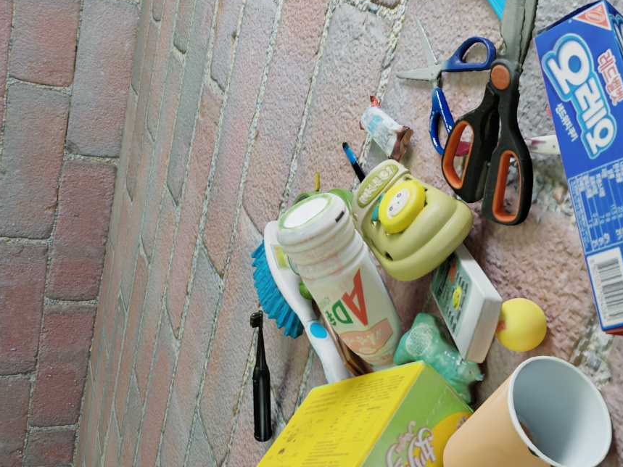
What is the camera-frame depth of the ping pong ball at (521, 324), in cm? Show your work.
Edge pixels: (521, 297), (521, 352)
True span parallel to the image plane ≈ 4.1 cm
Span in the image = 352 − 297 = 55 px
Focal length ≈ 670 px
Depth = focal length × true span ÷ span in the image = 670 × 4.1 ÷ 55 = 49.9 cm
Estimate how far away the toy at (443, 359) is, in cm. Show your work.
Edge pixels: (402, 335), (482, 380)
True span parallel to the image plane ≈ 8.1 cm
Span in the image = √((482 − 402)² + (380 − 335)²) = 92 px
Depth = focal length × true span ÷ span in the image = 670 × 8.1 ÷ 92 = 59.0 cm
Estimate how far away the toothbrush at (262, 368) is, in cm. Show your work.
Edge pixels: (258, 311), (263, 442)
True span parallel to the image plane ≈ 18.2 cm
Span in the image = √((263 − 258)² + (442 − 311)²) = 131 px
Depth = focal length × true span ÷ span in the image = 670 × 18.2 ÷ 131 = 93.1 cm
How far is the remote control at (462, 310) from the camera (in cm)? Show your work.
Edge pixels: (436, 267), (483, 361)
True span parallel to the image plane ≈ 8.7 cm
Span in the image = √((483 − 436)² + (361 − 267)²) = 105 px
Depth = focal length × true span ÷ span in the image = 670 × 8.7 ÷ 105 = 55.5 cm
